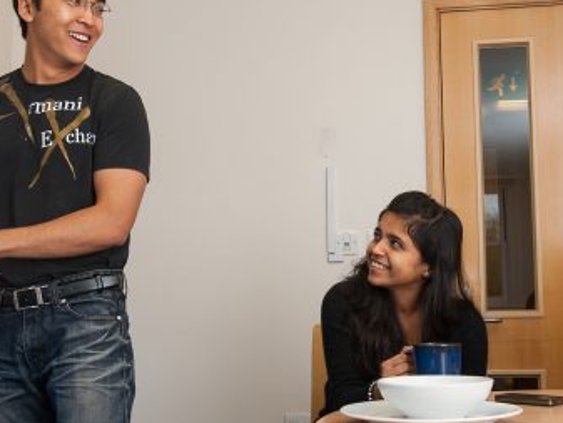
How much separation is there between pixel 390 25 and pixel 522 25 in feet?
1.66

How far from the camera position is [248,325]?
3158mm

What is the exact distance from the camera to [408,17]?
3.17 metres

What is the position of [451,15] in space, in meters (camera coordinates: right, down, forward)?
(0.66, -0.76, 3.14)

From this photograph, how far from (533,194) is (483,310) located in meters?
0.48

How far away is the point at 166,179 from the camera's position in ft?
10.7

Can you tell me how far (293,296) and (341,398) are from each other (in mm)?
1338

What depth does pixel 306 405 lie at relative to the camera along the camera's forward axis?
3075mm

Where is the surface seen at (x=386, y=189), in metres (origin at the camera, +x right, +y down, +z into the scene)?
(0.40, -0.08, 3.11)

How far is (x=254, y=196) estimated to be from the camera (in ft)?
10.5

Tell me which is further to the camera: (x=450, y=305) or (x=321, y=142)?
(x=321, y=142)

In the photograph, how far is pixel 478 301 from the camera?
3.03 meters

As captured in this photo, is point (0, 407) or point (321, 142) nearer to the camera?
point (0, 407)

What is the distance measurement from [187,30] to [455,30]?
106cm

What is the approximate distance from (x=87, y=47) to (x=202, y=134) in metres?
1.46

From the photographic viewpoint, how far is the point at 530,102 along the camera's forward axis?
3085 millimetres

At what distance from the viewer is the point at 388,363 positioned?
1.65m

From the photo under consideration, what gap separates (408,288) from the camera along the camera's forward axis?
79.7 inches

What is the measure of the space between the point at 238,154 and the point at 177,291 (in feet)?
1.92

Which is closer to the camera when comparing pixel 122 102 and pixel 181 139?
pixel 122 102

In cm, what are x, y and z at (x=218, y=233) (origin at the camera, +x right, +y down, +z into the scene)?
(-25, 9, 321)
